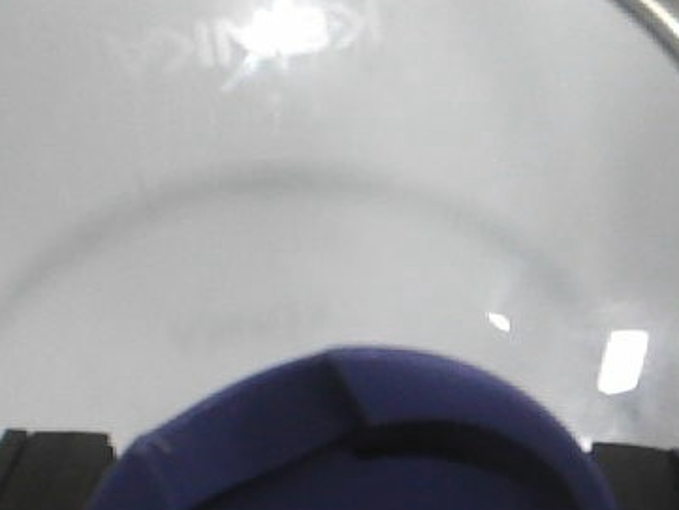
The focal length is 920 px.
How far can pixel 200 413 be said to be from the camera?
0.259 ft

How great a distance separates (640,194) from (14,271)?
141 millimetres

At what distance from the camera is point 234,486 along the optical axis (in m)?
0.079

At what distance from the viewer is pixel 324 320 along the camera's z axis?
20.9 centimetres

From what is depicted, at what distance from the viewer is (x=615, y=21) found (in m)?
0.207

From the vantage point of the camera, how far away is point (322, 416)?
78mm

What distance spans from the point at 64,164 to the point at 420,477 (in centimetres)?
14.3

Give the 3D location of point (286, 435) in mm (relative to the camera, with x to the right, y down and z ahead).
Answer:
(-5, 15, 79)

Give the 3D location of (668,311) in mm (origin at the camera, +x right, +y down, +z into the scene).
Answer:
(77, 13, 215)

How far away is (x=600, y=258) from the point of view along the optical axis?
0.213 m

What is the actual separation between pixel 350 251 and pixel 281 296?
1.9 cm

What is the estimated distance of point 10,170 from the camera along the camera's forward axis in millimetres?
201

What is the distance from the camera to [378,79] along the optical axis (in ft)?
0.670

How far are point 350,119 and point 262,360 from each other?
58 millimetres

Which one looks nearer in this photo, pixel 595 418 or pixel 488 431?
pixel 488 431

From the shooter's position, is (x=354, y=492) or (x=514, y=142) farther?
(x=514, y=142)

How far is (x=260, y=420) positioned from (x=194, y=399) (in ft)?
0.439

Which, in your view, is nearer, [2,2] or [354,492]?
[354,492]

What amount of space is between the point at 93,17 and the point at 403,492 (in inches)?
5.89

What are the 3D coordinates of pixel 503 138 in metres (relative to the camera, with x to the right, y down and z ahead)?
(0.037, -0.026, 0.208)

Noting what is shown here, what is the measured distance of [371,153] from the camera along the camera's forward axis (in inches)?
8.10
